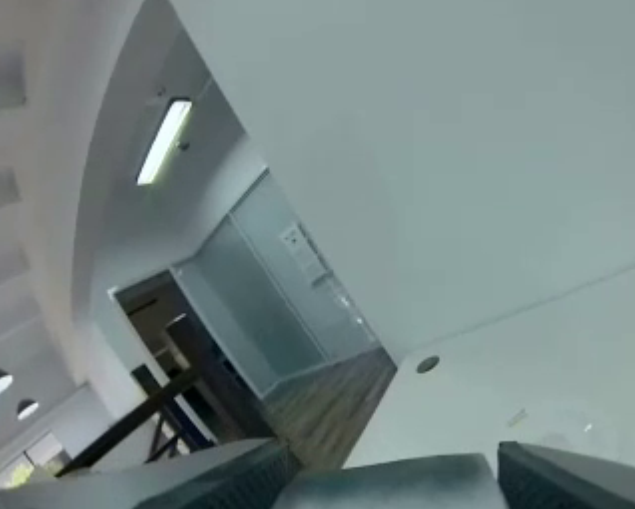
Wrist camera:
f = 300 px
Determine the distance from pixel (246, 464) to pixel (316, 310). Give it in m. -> Just about 4.097 metres.
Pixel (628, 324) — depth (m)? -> About 0.285 metres.
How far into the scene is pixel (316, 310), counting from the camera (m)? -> That's 4.108 metres.
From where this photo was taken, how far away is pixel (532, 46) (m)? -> The camera is 0.412 metres from pixel (532, 46).
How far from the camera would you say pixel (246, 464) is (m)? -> 0.072 metres, roughly.
